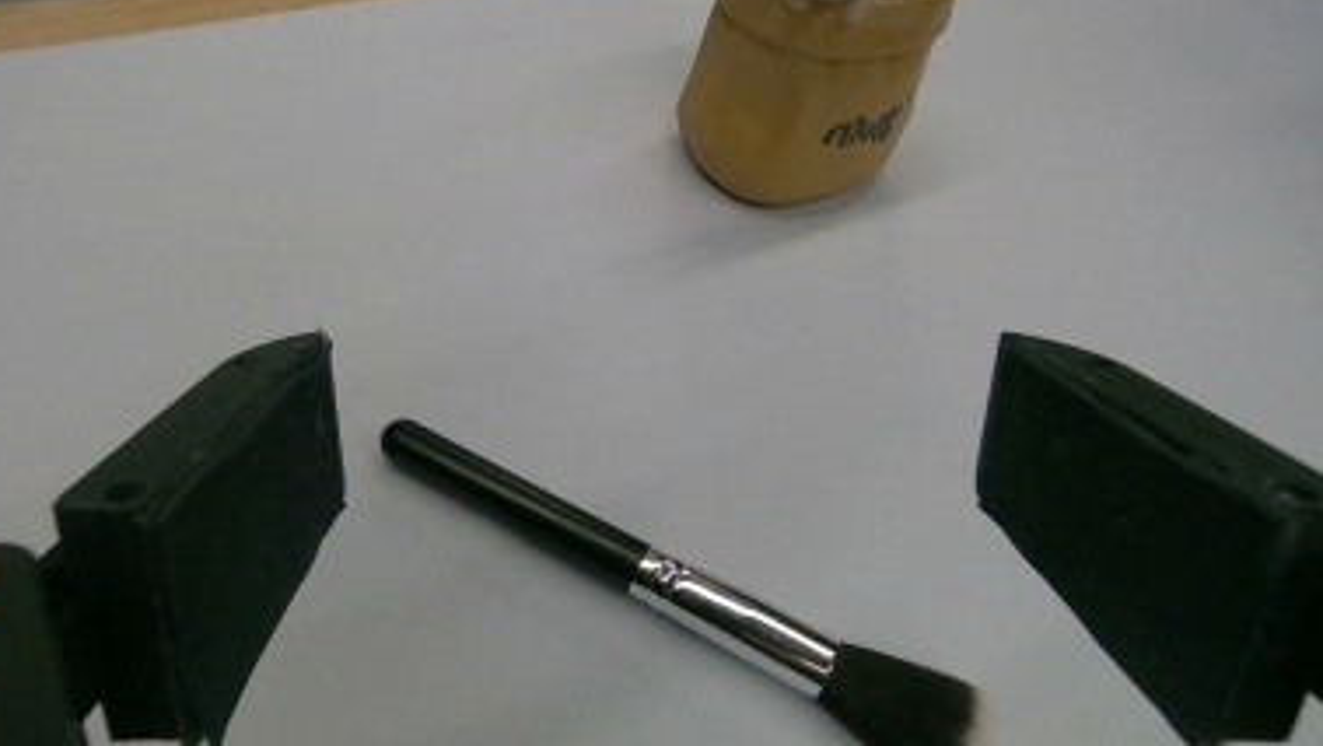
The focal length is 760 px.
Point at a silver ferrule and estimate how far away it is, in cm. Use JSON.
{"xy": [719, 611], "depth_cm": 16.8}
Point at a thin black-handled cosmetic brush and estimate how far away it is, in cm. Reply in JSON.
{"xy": [897, 702], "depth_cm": 15.6}
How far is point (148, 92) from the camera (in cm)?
30.7
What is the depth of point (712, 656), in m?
0.171
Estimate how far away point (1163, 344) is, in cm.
24.6
